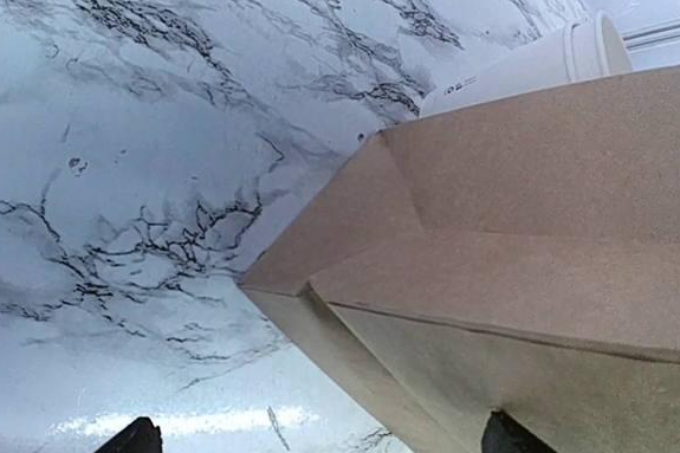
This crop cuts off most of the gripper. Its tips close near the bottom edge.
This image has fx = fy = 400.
up or down in the cam view to aim at the brown paper bag located at (561, 317) For the jaws to point directly at the brown paper bag located at (561, 317), the camera frame direction is up.
Gripper needs to go left or right to reach the brown paper bag located at (561, 317)? For alignment with the brown paper bag located at (561, 317), the direction of travel is right.
